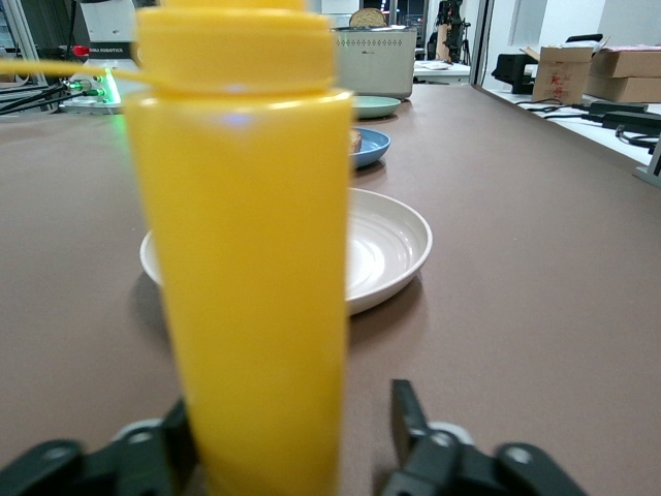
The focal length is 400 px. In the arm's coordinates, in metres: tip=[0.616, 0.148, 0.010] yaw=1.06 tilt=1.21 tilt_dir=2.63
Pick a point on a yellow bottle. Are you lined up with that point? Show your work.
Yellow bottle: pixel (240, 133)
Spot straight below the gripper: (307, 416)
Error right in the picture ≈ -0.003 m
Error up in the picture ≈ -0.054 m, ignoring height (the point only appears above the landing spot because of the viewpoint)
Picture right, in the arm's axes = (cos(yaw), sin(yaw)) = (cos(1.06), sin(1.06)) = (0.489, 0.872)
Picture up, in the arm's axes = (-sin(yaw), cos(yaw)) = (-0.872, 0.489)
Move = error right · picture right + error up · picture up = -0.003 · (0.489, 0.872) + (-0.054) · (-0.872, 0.489) = (0.046, -0.029) m
Goal = tip + move = (0.616, 0.148) + (0.046, -0.029) = (0.662, 0.119) m
Length of the move = √(0.046² + (-0.029)²) = 0.054 m
Lined up (within 0.02 m)? 0.054 ≥ 0.02, so no
